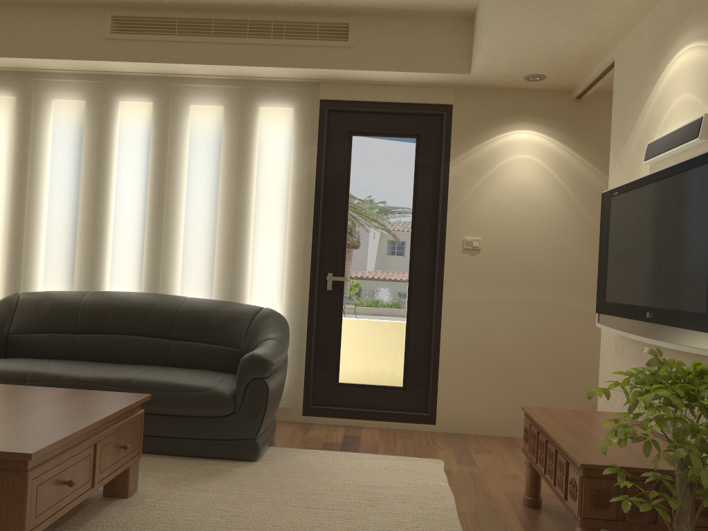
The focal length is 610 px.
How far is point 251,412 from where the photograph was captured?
3621 mm

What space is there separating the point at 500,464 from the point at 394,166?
7.43ft

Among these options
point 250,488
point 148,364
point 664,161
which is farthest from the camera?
point 148,364

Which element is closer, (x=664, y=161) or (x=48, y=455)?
(x=48, y=455)

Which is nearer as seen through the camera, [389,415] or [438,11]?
[438,11]

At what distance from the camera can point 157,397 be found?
3636mm

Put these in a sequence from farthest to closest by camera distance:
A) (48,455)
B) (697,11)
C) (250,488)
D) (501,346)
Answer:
(501,346) → (250,488) → (697,11) → (48,455)

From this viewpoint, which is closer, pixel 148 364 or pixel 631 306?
pixel 631 306

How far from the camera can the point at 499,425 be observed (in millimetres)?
4572

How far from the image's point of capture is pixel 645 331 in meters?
2.80

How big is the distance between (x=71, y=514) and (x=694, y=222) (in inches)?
114

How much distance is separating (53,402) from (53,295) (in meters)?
1.85

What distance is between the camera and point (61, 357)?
4.28m

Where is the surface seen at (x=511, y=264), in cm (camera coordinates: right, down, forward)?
(118, -1, 459)

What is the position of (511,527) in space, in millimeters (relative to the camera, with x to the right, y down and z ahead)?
(743, 1231, 2884)

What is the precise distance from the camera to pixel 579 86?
439cm

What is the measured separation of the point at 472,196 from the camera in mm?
4613

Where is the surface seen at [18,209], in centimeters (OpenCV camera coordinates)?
(-262, -44, 479)

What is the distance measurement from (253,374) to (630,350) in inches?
82.4

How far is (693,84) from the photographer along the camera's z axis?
268 centimetres

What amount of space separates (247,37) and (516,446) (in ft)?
11.4

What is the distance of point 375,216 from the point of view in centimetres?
471

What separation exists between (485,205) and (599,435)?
2.24m
